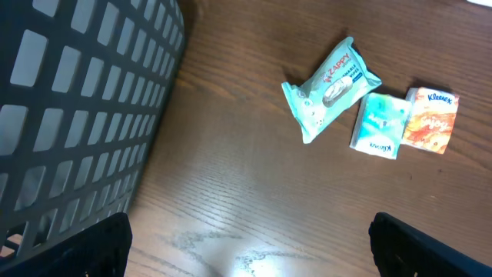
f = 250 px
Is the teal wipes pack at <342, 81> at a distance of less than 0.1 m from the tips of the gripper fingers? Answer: No
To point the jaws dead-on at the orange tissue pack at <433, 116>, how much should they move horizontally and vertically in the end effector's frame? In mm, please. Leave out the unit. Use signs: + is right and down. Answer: 222, 34
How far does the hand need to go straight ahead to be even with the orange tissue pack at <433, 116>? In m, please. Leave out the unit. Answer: 0.209
